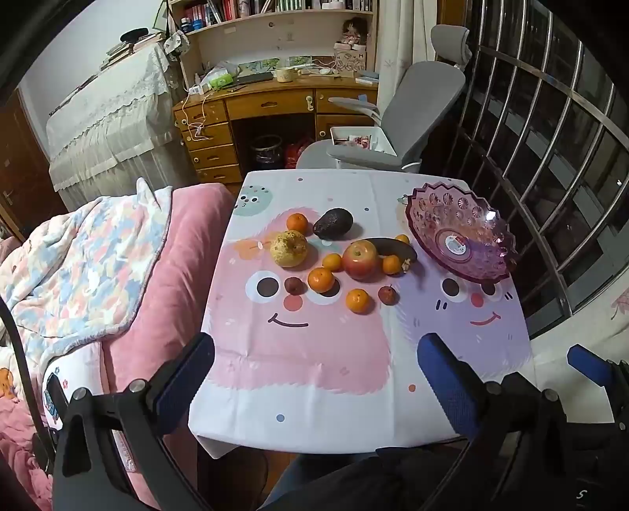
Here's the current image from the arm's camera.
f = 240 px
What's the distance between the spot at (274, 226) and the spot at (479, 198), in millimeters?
499
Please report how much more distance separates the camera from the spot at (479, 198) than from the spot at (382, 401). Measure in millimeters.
147
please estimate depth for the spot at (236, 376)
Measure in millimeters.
352
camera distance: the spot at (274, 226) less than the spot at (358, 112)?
Yes.
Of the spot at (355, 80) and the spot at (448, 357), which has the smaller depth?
spot at (448, 357)
